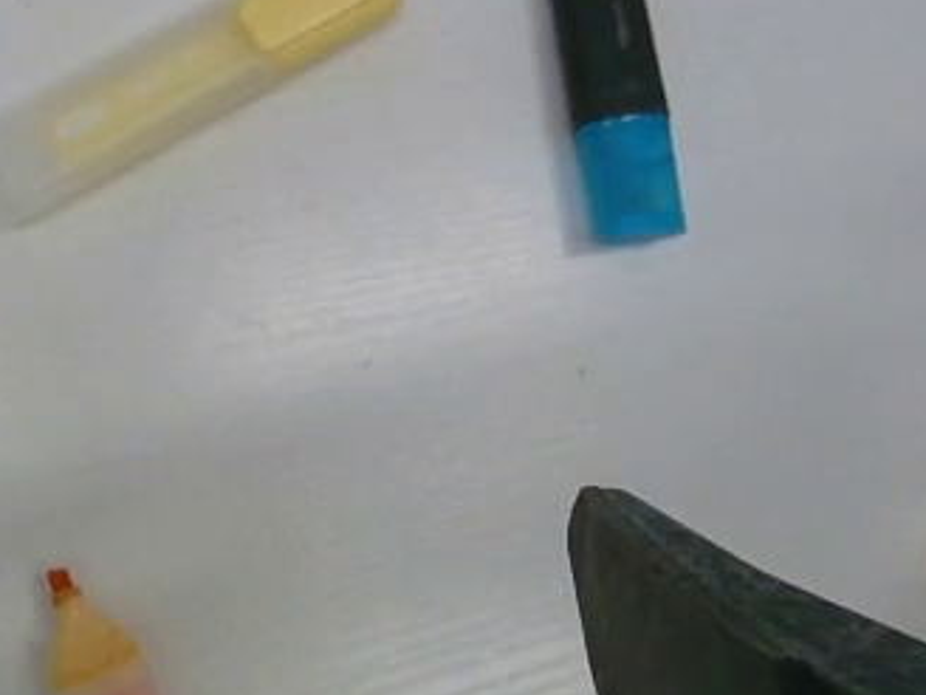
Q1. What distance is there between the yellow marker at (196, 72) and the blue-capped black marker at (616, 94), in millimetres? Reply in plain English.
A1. In the real scene, the yellow marker at (196, 72) and the blue-capped black marker at (616, 94) are separated by 111 millimetres, point to point.

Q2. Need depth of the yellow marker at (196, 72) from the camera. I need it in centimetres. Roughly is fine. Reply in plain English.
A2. The depth of the yellow marker at (196, 72) is 27 centimetres.

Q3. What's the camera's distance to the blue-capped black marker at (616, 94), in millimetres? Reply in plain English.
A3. Relative to the camera, the blue-capped black marker at (616, 94) sits at a depth of 291 millimetres.

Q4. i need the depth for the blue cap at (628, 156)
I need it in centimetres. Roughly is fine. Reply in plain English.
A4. Seen from the camera, the blue cap at (628, 156) lies at a depth of 29 centimetres.

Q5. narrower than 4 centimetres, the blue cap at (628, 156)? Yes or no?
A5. Yes.

